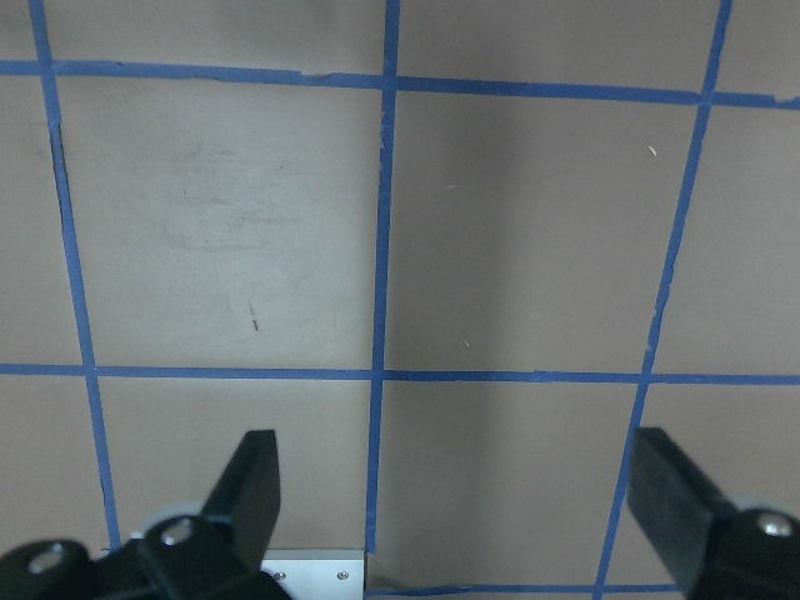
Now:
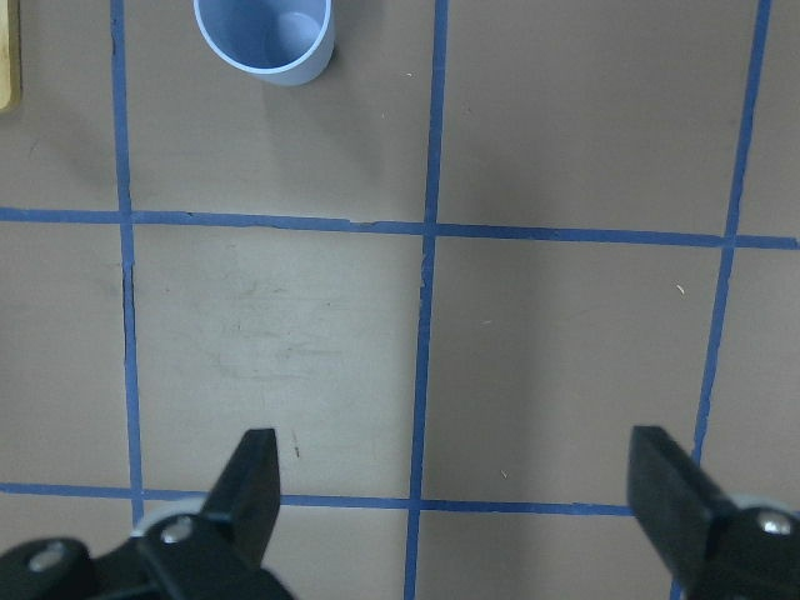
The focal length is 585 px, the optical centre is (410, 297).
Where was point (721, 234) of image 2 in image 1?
[698, 90]
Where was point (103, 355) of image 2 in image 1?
[37, 226]
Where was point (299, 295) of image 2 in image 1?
[248, 158]
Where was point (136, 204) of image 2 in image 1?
[57, 52]
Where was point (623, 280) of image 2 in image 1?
[593, 141]
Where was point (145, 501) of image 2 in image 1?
[99, 378]
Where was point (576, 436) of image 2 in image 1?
[540, 305]
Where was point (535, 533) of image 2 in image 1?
[497, 400]
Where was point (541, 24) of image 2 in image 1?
out of view
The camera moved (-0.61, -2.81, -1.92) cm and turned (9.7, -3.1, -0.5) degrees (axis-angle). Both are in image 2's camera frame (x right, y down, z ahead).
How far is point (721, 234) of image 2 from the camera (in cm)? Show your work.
In image 1: (698, 90)
Lens distortion: small
Without the rotation = (698, 90) rotated by (-9.7, 3.1, 0.5) degrees = (726, 195)
Shift in y = 195 - 234 = -39 px
Pixels from centre = 195 - 297 = -102 px
Depth = (focal length * move down - pixels from centre * move ahead) / shift = (585 * (-2.81) - (-102) * (-1.92)) / (-39) = (-1643.85 - 195.84) / (-39) = -1839.69 / (-39) = 47.2 cm
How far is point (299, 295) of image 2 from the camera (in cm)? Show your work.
In image 1: (248, 158)
Lens distortion: small
Without the rotation = (248, 158) rotated by (-9.7, 3.1, 0.5) degrees = (286, 259)
Shift in y = 259 - 295 = -36 px
Pixels from centre = 259 - 297 = -38 px
Depth = (focal length * move down - pixels from centre * move ahead) / shift = (585 * (-2.81) - (-38) * (-1.92)) / (-36) = (-1643.85 - 72.96) / (-36) = -1716.81 / (-36) = 47.7 cm
